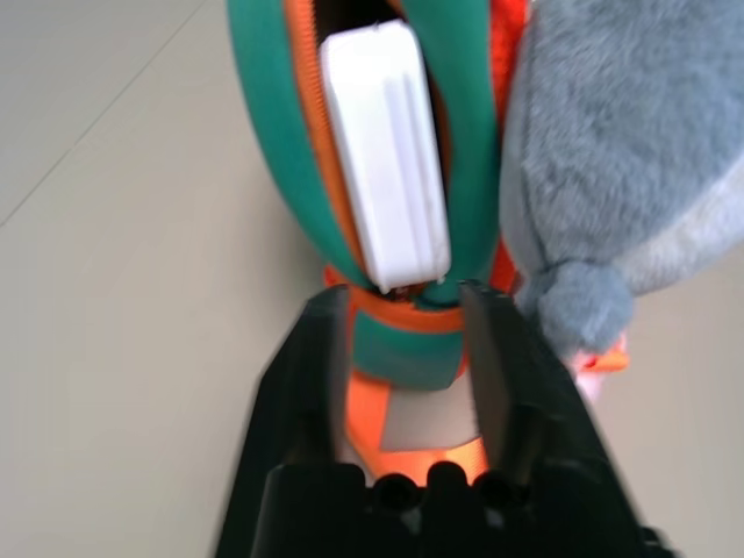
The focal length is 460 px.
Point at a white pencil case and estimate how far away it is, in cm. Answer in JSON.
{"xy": [376, 87], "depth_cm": 13.3}
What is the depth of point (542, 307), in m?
0.105
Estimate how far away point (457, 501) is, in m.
0.060
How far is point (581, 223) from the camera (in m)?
0.112
